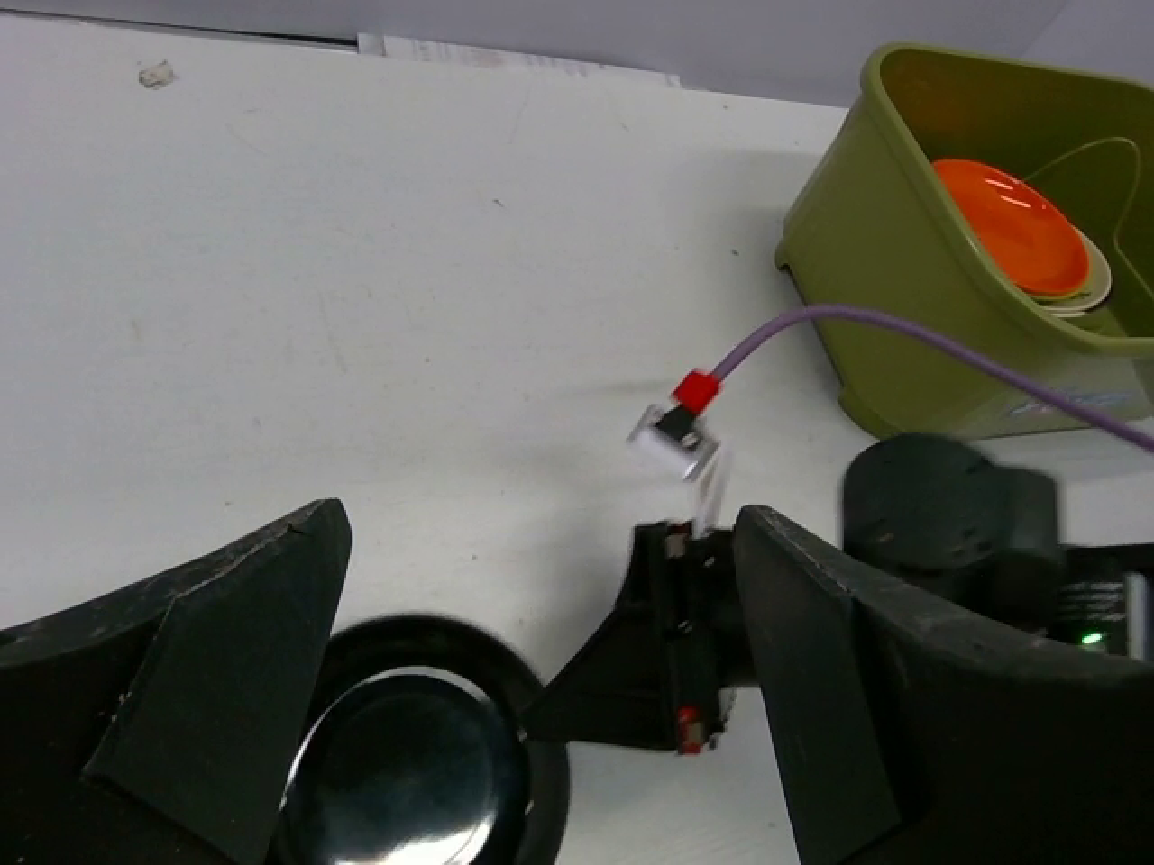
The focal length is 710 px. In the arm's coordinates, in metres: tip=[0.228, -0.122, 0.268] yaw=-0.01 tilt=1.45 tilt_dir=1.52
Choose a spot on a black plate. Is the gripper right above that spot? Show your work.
Black plate: pixel (415, 770)
Spot straight below the gripper: (403, 726)
Error right in the image: about 0.008 m
Error up in the image: about -0.020 m
Image right, in the arm's axes = (cos(yaw), sin(yaw)) = (cos(-0.01), sin(-0.01)) = (1.000, -0.010)
Image up, in the arm's axes = (-sin(yaw), cos(yaw)) = (0.010, 1.000)
Move = error right * image right + error up * image up = 0.008 * (1.000, -0.010) + (-0.020) * (0.010, 1.000) = (0.008, -0.020) m
Target = tip + move = (0.228, -0.122) + (0.008, -0.020) = (0.236, -0.142) m
Length of the move = sqrt(0.008^2 + (-0.020)^2) = 0.022 m
Lined up (within 0.02 m)? 0.022 >= 0.02, so no
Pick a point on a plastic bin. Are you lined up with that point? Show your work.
Plastic bin: pixel (875, 235)
Spot straight below the gripper: (403, 726)
Error right in the image: about 0.270 m
Error up in the image: about 0.315 m
Image right, in the arm's axes = (cos(yaw), sin(yaw)) = (cos(-0.01), sin(-0.01)) = (1.000, -0.010)
Image up, in the arm's axes = (-sin(yaw), cos(yaw)) = (0.010, 1.000)
Move = error right * image right + error up * image up = 0.270 * (1.000, -0.010) + 0.315 * (0.010, 1.000) = (0.273, 0.312) m
Target = tip + move = (0.228, -0.122) + (0.273, 0.312) = (0.501, 0.190) m
Length of the move = sqrt(0.273^2 + 0.312^2) = 0.415 m
Lined up (within 0.02 m)? 0.415 >= 0.02, so no
